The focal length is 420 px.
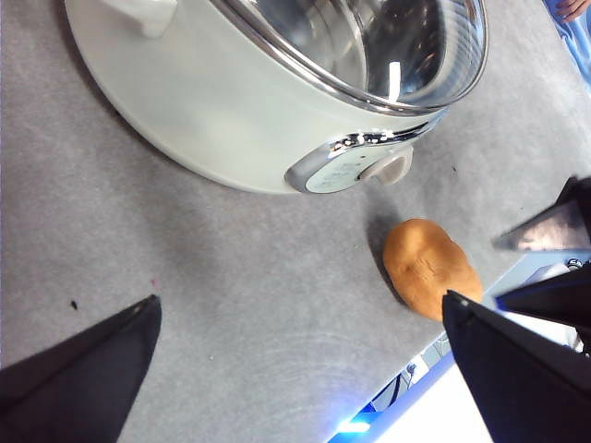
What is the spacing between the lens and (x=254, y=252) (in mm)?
298

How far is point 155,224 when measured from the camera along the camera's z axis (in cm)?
26.5

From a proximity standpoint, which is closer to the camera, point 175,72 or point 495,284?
point 175,72

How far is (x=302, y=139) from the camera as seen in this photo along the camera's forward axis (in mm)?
218

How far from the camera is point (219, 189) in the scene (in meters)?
0.297

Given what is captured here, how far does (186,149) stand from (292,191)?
7.0cm

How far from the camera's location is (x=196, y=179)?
290 mm

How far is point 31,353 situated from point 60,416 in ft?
0.514

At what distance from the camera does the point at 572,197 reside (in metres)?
0.245

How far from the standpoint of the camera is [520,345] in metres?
0.095

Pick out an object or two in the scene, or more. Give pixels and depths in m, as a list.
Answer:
- potato [431, 268]: 0.336 m
- pot [232, 111]: 0.205 m
- lid [388, 47]: 0.335 m

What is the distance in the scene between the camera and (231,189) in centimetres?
30.2

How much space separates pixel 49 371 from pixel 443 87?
0.241 m

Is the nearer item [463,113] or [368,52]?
[368,52]

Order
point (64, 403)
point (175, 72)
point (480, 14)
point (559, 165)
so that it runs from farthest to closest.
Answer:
point (559, 165)
point (480, 14)
point (175, 72)
point (64, 403)

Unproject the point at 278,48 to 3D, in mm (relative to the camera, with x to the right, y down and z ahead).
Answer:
(-10, -72, 175)

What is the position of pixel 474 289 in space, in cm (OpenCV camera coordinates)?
(13.9, 5.5, 34.1)

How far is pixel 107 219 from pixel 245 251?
0.090 m
